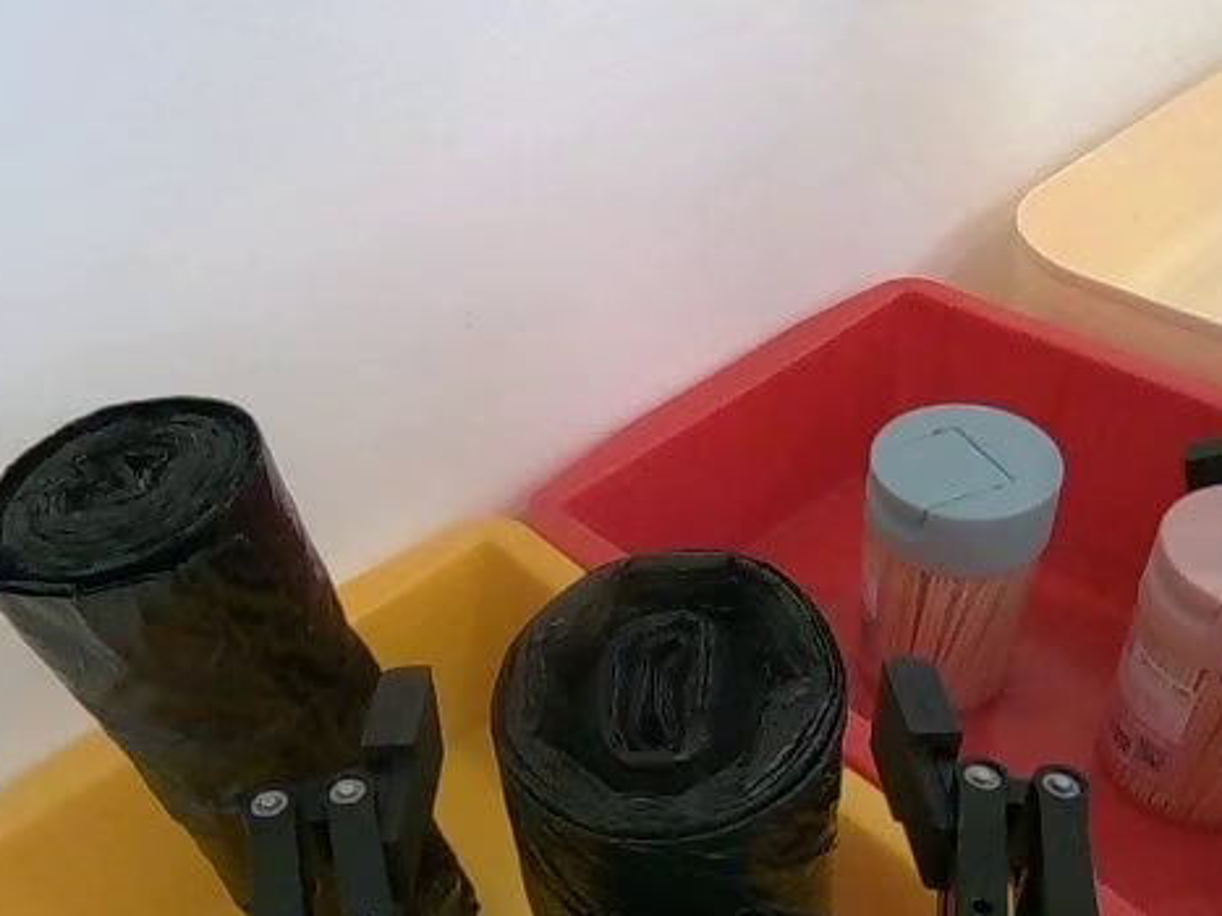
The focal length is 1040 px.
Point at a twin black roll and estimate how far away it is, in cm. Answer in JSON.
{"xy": [145, 550], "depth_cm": 14.6}
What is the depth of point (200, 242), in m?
0.217
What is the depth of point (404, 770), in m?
0.155
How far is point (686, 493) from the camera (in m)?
0.335
